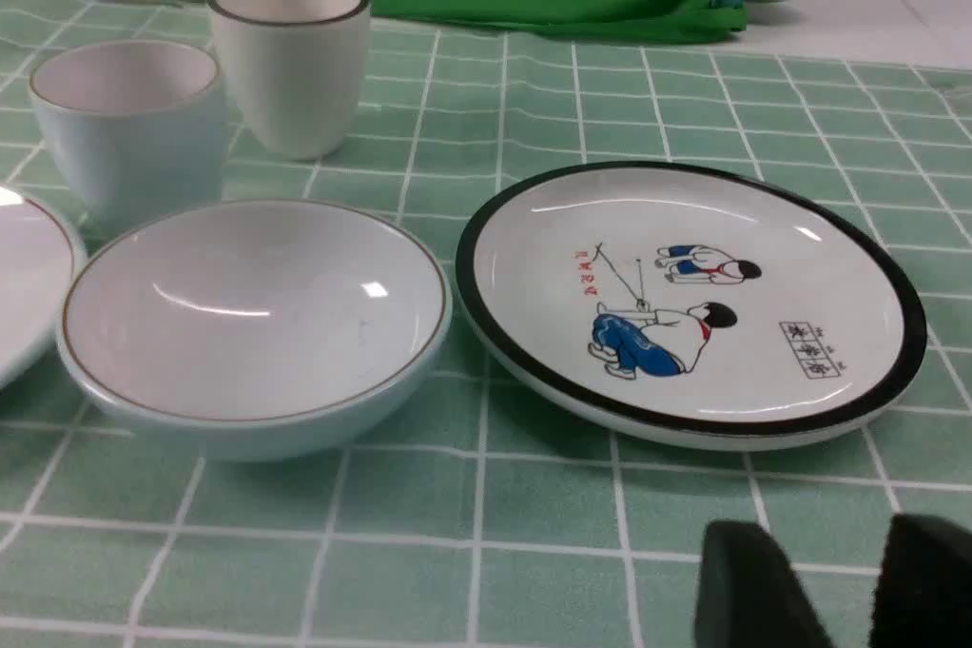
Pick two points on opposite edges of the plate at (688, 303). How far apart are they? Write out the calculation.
Actual size ≈ 19.2 cm
Edges: (455, 267), (925, 345)
Size in the image = √((925 - 455)² + (345 - 267)²) = 476 px
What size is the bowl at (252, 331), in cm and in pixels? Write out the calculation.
Actual size ≈ 12.5 cm
Edges: (58, 330), (446, 330)
Size in the image = 446 - 58 = 388 px
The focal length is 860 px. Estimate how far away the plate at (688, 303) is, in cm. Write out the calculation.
Distance from the camera = focal length · actual size / size in the image = 860 · 19.2 / 476 = 34.7 cm
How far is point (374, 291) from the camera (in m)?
0.346
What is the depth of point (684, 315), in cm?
37.5
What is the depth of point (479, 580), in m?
0.272
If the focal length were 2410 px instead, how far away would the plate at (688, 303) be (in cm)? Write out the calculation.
Distance from the camera = focal length · actual size / size in the image = 2410 · 19.2 / 476 = 97.2 cm
